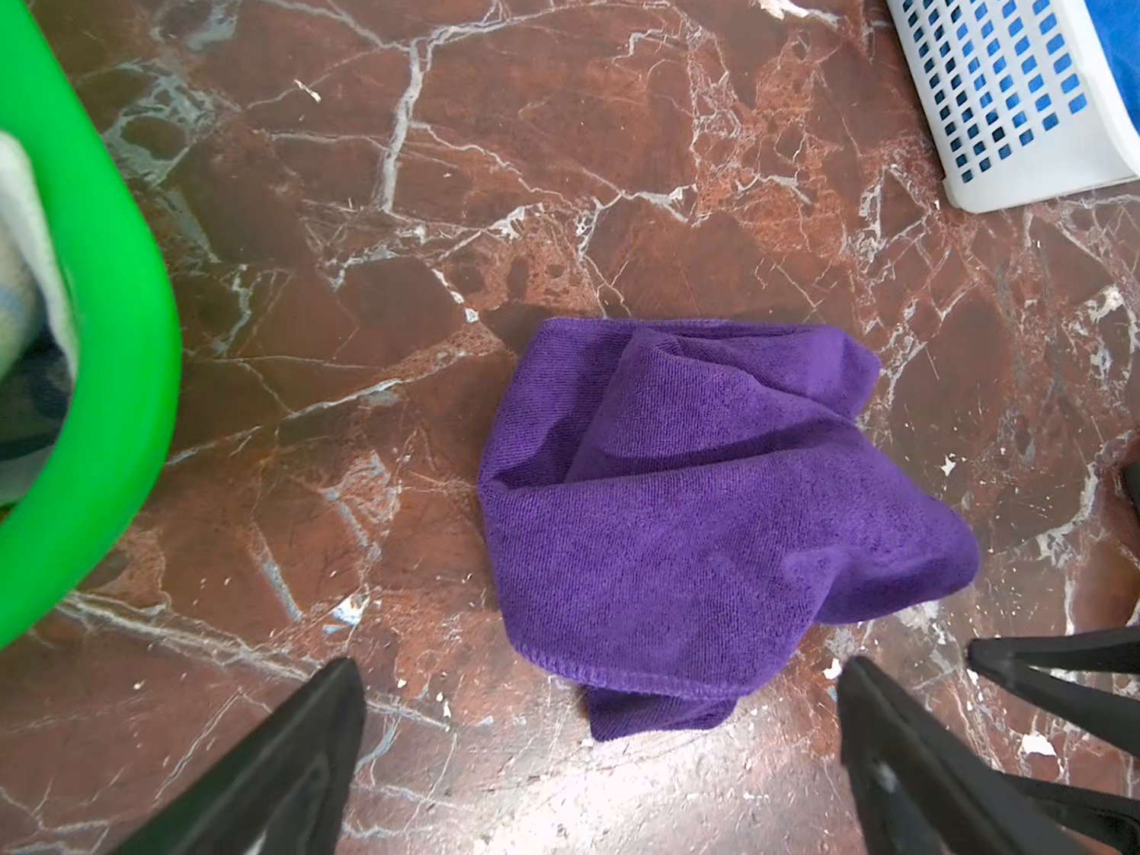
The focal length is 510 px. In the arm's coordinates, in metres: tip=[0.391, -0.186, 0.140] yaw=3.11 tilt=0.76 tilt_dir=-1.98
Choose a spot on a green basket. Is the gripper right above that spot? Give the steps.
Green basket: pixel (1, 577)
Going straight down, the gripper lands at: (504, 609)
Gap right in the picture ≈ -0.105 m
Gap up in the picture ≈ 0.019 m
Picture right, in the arm's axes = (cos(yaw), sin(yaw)) = (cos(3.11), sin(3.11)) = (-1.000, 0.032)
Picture up, in the arm's axes = (-sin(yaw), cos(yaw)) = (-0.032, -1.000)
Move = gap right × picture right + gap up × picture up = -0.105 × (-1.000, 0.032) + 0.019 × (-0.032, -1.000) = (0.104, -0.022) m
Target = tip + move = (0.391, -0.186) + (0.104, -0.022) = (0.495, -0.208) m
Distance to move = √(0.104² + (-0.022)²) = 0.106 m
Lined up (within 0.02 m)? 0.106 ≥ 0.02, so no
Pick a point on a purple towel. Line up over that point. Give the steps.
Purple towel: pixel (697, 513)
Going straight down, the gripper lands at: (504, 609)
Gap right in the picture ≈ 0.067 m
Gap up in the picture ≈ 0.031 m
Picture right, in the arm's axes = (cos(yaw), sin(yaw)) = (cos(3.11), sin(3.11)) = (-1.000, 0.032)
Picture up, in the arm's axes = (-sin(yaw), cos(yaw)) = (-0.032, -1.000)
Move = gap right × picture right + gap up × picture up = 0.067 × (-1.000, 0.032) + 0.031 × (-0.032, -1.000) = (-0.068, -0.029) m
Target = tip + move = (0.391, -0.186) + (-0.068, -0.029) = (0.323, -0.215) m
Distance to move = √((-0.068)² + (-0.029)²) = 0.074 m
Lined up before moving (within 0.02 m)? 0.074 ≥ 0.02, so no
